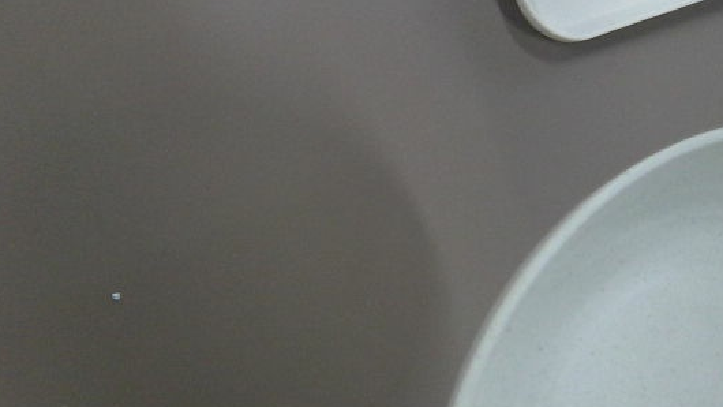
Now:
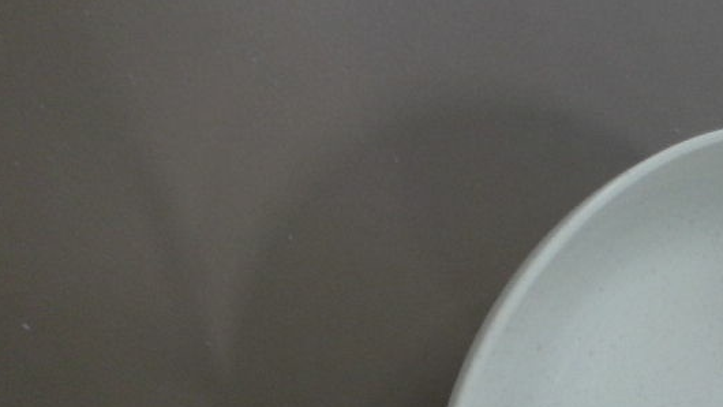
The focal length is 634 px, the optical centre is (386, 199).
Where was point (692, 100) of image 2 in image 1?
out of view
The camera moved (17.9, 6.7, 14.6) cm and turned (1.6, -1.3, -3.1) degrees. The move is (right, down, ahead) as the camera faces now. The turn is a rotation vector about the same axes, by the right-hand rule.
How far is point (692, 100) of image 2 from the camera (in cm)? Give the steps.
Same point in image 1: out of view, so can't triangulate
Estimated depth ≈ 25.7 cm
